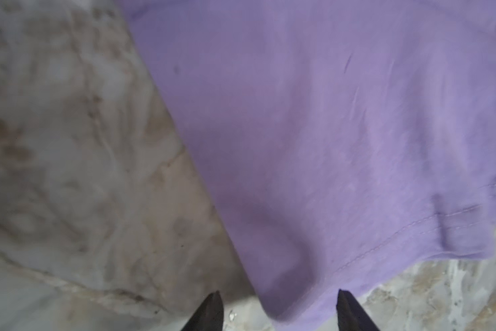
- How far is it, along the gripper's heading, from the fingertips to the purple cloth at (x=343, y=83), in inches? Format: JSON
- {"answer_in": 1.5}
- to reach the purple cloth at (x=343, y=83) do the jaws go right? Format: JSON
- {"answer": true}
